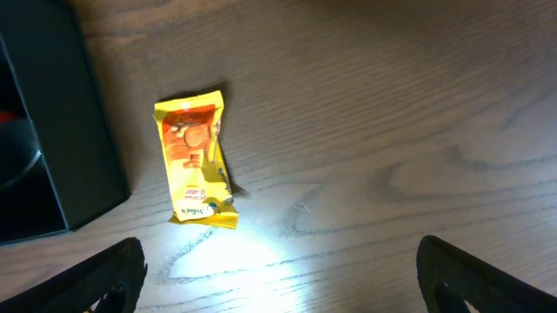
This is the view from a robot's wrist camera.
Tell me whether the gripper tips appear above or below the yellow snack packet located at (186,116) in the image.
The gripper tips appear below the yellow snack packet located at (186,116) in the image.

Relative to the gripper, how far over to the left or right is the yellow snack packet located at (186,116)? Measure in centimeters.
Something like 7.7 centimeters left.

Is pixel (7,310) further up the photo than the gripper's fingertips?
No.

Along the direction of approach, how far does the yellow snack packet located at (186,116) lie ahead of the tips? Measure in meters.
0.161 meters ahead.

